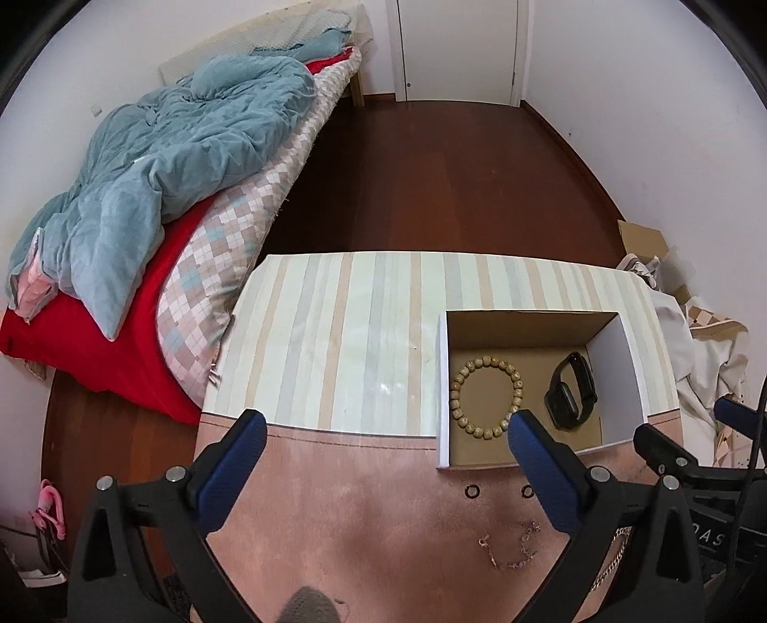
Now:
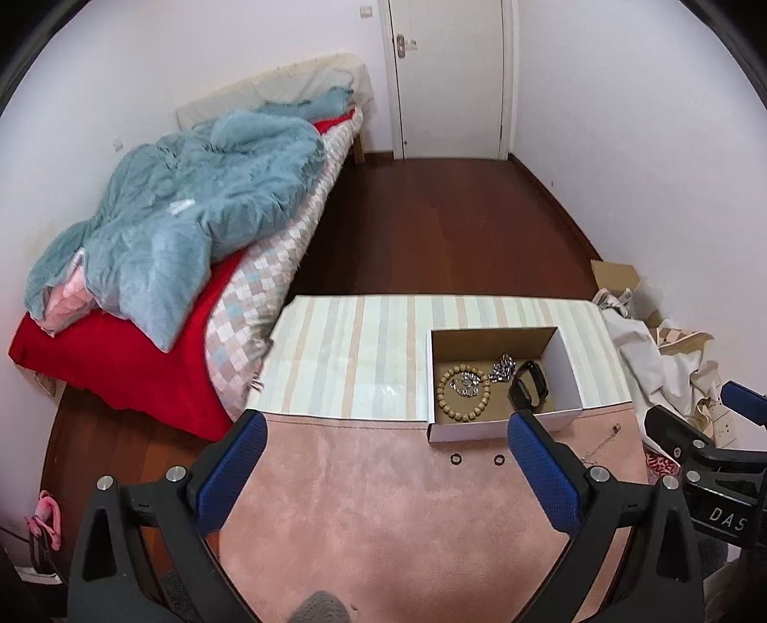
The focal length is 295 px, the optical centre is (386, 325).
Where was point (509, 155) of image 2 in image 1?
[522, 102]
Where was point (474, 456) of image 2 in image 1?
[496, 488]
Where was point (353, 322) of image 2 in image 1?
[336, 290]
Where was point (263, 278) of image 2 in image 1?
[229, 233]
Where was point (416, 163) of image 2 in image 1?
[421, 106]
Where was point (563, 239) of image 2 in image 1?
[582, 194]
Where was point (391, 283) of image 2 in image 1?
[392, 232]
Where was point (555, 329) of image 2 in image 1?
[614, 316]
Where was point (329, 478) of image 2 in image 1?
[304, 511]
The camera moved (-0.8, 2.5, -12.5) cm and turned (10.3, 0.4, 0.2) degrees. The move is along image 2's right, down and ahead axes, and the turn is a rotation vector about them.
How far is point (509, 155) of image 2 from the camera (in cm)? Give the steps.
In image 1: (522, 102)
Lens distortion: too large to triangulate
Estimated depth: about 198.4 cm
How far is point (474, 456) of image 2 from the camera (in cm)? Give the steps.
In image 1: (496, 488)
Lens distortion: too large to triangulate
Estimated depth: about 31.9 cm
